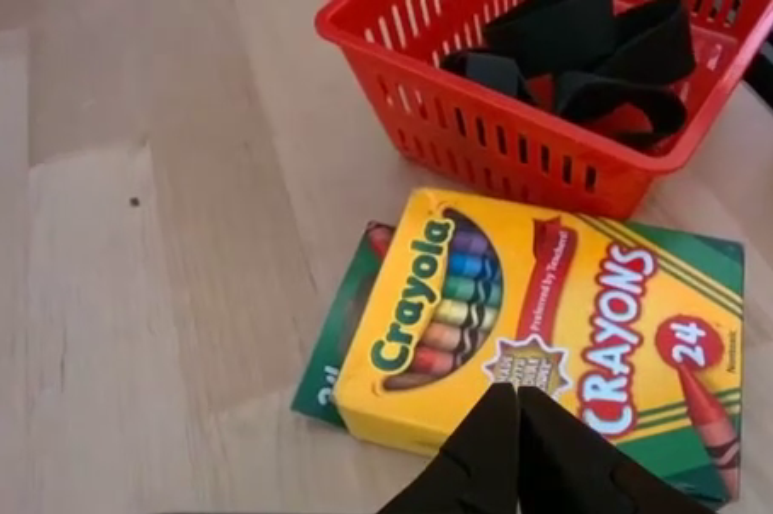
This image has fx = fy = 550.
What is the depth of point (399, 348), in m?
0.150
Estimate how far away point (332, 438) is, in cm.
16.5
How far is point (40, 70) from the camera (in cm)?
26.4
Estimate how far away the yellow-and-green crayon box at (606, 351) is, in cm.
14.7
